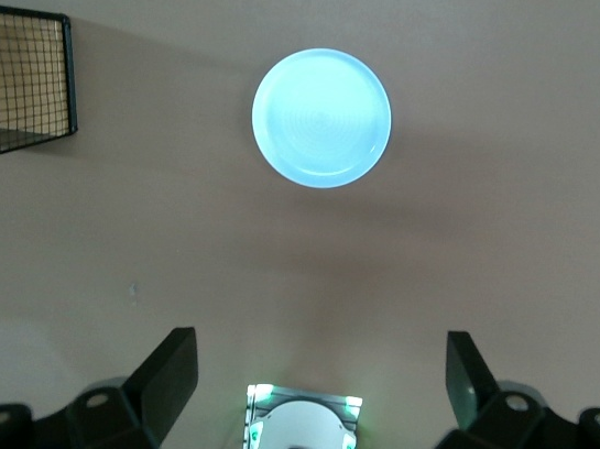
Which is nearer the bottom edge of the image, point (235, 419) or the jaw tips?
point (235, 419)
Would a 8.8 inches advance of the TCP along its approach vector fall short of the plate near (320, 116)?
yes
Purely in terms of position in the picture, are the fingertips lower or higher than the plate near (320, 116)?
lower
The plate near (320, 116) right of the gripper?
no
